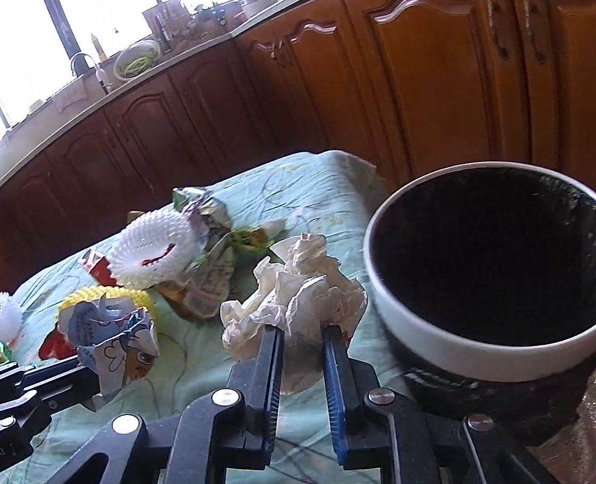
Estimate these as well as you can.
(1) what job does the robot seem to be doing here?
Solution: It seems to be clearing trash off the table into a bin.
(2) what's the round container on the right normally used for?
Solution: Holding trash
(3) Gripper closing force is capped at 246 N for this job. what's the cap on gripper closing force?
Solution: The gripper closing force is capped at 246 N.
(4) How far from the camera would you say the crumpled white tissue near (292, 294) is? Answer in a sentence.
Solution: The crumpled white tissue near (292, 294) is at a depth of 12.8 centimeters.
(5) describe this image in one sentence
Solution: Black robot grippers work over a cloth-covered table in a kitchen with wooden cabinets, with crumpled paper, foam netting and a black-lined bin in view.
